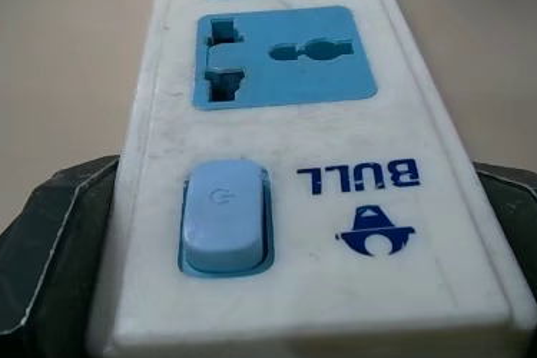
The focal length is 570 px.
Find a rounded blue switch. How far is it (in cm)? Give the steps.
Position in the image: (225, 238)
Edge pixels: (184, 217), (264, 217)
Size in the image = 264 - 184 = 80 px
True size: about 1.0 cm
Distance = focal length * true size / size in the image = 570 * 1.0 / 80 = 7.1 cm
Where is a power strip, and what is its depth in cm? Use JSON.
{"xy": [311, 265], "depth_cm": 7.0}
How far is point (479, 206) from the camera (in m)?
0.074
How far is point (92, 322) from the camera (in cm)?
6.8
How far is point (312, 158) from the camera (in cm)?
8.3
